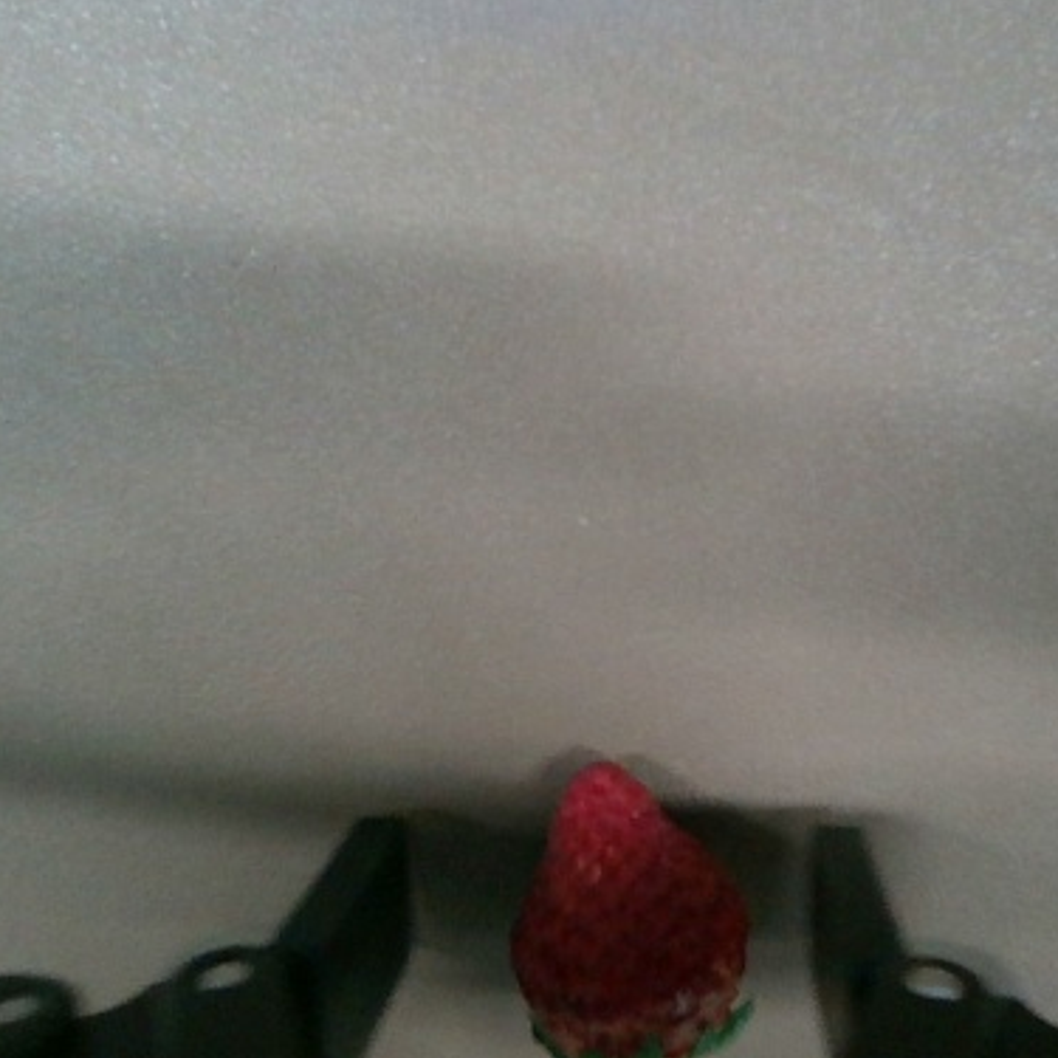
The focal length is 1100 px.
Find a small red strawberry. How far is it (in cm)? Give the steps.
Position in the image: (633, 926)
Endpoints: (543, 866), (719, 1042)
Apparent size = √((719 - 543)² + (1042 - 866)²) = 249 px
Actual size ≈ 3.2 cm
Distance from the camera = focal length · actual size / apparent size = 1100 · 3.2 / 249 = 14.1 cm
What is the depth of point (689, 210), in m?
0.136
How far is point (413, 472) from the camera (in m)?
0.142
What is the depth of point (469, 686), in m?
0.148
